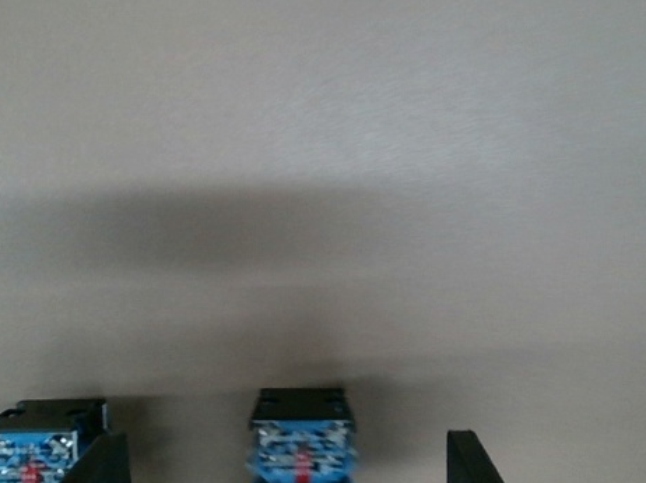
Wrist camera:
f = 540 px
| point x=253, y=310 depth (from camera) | 21 cm |
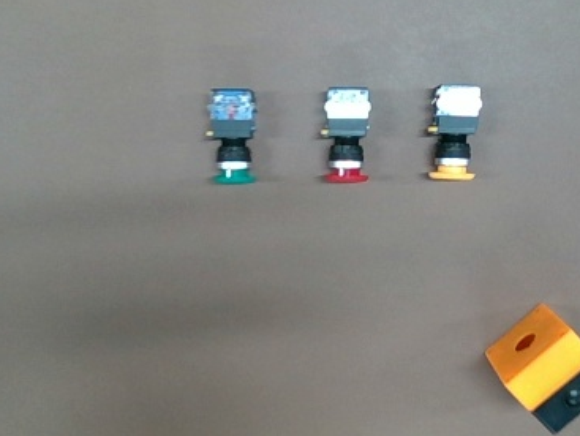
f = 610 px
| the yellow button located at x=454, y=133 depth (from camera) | 52 cm |
